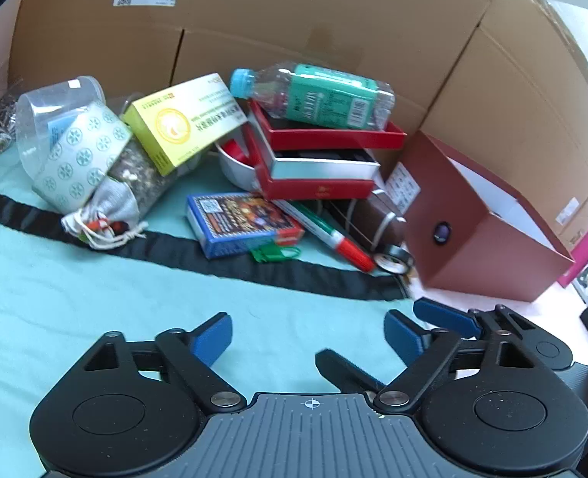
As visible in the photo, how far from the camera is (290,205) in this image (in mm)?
260

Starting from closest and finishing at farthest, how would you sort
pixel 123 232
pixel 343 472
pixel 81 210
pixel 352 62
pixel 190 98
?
pixel 343 472, pixel 81 210, pixel 123 232, pixel 190 98, pixel 352 62

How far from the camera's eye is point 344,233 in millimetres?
304

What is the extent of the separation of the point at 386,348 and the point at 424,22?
370mm

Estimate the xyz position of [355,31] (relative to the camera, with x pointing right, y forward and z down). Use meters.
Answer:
(0.067, 0.266, -0.242)

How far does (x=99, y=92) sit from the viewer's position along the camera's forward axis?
21.1cm

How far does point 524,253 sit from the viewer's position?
9.69 inches

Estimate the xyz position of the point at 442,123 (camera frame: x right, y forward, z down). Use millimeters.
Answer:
(216, 357, -172)

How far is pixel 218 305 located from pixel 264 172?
0.109 metres

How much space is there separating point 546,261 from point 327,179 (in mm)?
308

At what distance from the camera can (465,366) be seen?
0.256 ft

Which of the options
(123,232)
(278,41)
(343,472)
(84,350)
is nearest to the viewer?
(343,472)

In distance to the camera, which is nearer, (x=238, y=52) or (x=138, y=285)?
(x=138, y=285)

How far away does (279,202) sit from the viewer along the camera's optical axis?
26.0 centimetres

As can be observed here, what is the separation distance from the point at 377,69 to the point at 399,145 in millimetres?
123

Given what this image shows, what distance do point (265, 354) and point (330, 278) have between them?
9.8cm

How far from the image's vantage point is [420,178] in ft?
1.041

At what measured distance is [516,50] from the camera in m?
0.262

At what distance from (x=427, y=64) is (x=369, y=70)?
0.277 feet

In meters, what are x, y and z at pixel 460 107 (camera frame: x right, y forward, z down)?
(0.240, 0.338, -0.195)

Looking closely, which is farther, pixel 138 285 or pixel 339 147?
pixel 339 147

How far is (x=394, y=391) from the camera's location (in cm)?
6.1
